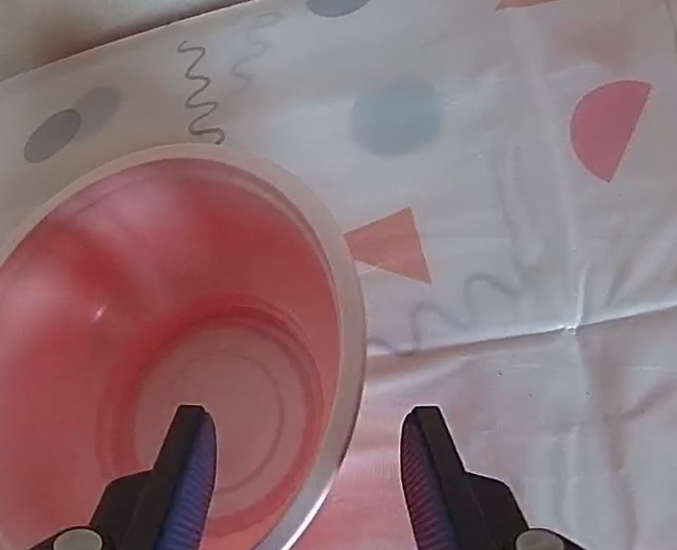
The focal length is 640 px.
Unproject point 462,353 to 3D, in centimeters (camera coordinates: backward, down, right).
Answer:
(-16.7, 2.1, 3.3)

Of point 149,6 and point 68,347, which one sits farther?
point 149,6

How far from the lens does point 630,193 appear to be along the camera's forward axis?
0.556ft

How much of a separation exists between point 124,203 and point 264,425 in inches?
2.83

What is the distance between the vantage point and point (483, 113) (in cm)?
19.7

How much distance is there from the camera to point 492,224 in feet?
0.59

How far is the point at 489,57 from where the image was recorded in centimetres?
20.5

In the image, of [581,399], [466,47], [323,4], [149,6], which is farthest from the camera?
[149,6]

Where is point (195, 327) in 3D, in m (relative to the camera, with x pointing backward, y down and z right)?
(-0.192, 0.016, -0.044)

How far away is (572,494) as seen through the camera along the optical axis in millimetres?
142

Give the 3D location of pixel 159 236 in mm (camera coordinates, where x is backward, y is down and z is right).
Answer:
(-173, -10, -49)

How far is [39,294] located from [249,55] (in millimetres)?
129

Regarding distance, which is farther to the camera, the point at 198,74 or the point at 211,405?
the point at 198,74

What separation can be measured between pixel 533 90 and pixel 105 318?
5.96 inches

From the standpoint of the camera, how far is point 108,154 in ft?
0.80

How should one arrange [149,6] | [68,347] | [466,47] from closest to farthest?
[68,347] < [466,47] < [149,6]

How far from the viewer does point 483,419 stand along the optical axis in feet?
0.52

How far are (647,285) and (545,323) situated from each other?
30 mm

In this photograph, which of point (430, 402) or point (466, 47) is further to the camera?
point (466, 47)

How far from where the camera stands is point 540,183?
0.591 ft

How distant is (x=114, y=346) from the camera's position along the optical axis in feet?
0.61

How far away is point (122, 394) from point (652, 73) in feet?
0.65

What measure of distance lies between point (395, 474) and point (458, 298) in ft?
0.17
